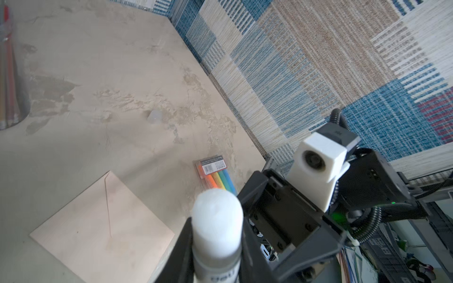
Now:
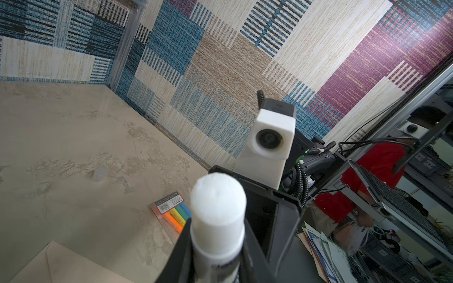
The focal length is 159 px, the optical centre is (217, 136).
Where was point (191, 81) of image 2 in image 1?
[264, 31]
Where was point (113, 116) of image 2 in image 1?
[171, 56]
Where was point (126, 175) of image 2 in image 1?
[177, 123]
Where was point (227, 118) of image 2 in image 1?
[293, 90]
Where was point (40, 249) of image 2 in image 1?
[100, 176]
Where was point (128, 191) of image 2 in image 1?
[178, 142]
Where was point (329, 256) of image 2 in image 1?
[359, 273]
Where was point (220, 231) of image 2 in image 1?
moved
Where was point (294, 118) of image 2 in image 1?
moved
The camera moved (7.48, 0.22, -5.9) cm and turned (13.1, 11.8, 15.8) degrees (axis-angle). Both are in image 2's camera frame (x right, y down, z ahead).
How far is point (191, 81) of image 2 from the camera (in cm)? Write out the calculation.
In image 1: (264, 31)
Lens distortion: small, but non-square pixels can throw off triangulation
Depth ≈ 69.6 cm
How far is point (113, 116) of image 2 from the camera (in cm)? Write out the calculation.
In image 1: (171, 56)
Lens distortion: small, but non-square pixels can throw off triangulation
Depth ≈ 61.0 cm
